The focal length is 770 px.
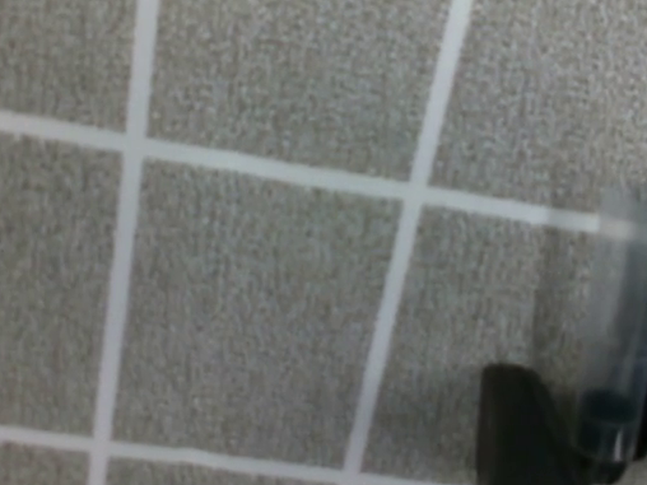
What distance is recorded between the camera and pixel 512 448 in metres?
0.085

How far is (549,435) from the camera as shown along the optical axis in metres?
0.088

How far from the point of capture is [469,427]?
11.8 centimetres

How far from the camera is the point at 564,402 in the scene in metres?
0.108
